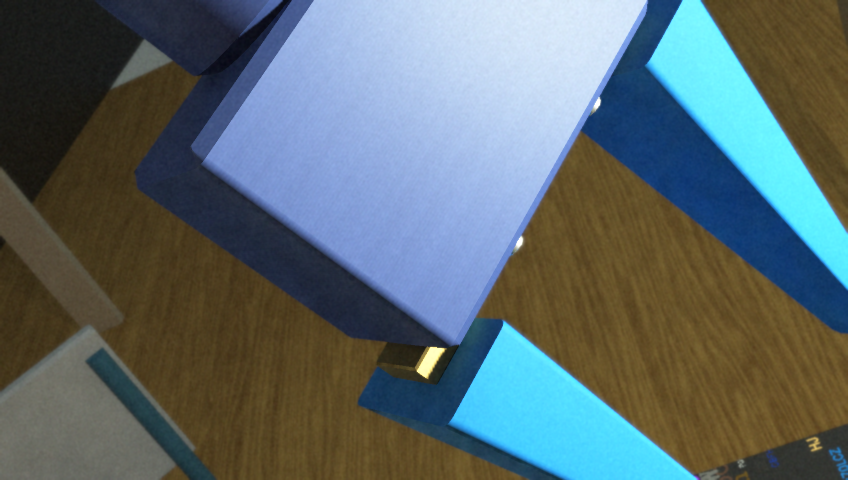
further back: the spot at (462,330) or the spot at (201,254):
spot at (201,254)
depth of the spot at (724,451) (metres):
1.83
more distant: the spot at (115,137) or the spot at (805,275):
spot at (115,137)
